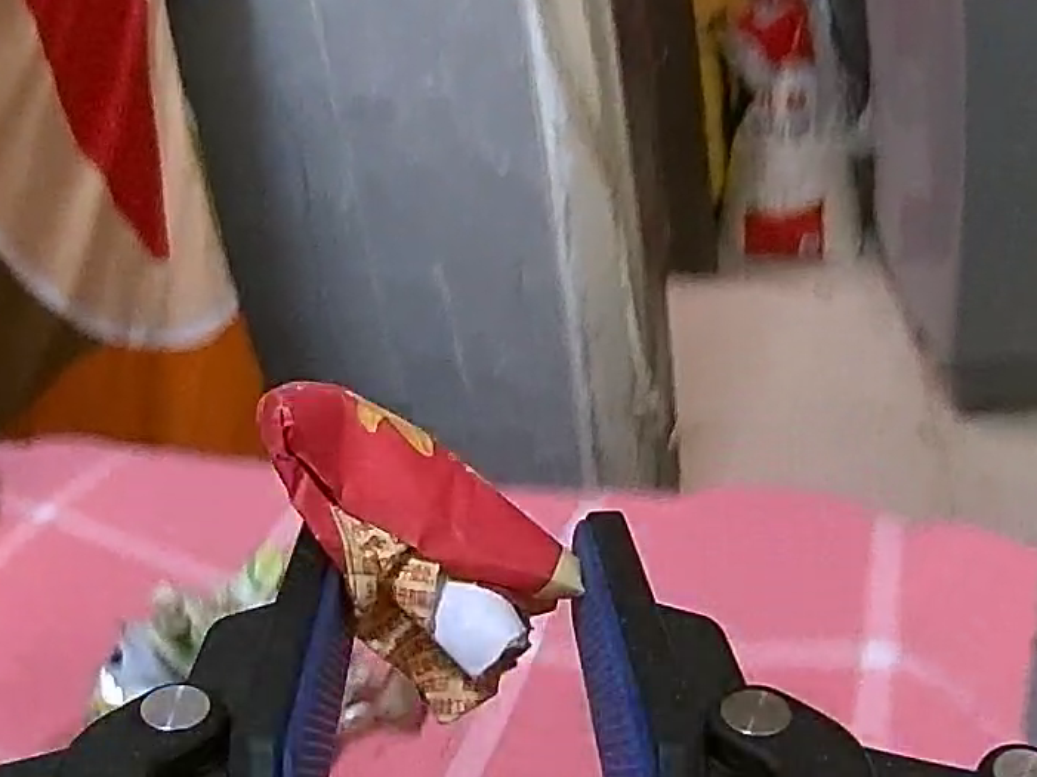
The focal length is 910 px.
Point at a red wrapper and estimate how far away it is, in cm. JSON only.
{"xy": [340, 452], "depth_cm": 10.4}
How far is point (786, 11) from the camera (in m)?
1.309
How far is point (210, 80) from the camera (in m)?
0.672
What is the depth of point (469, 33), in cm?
60.1
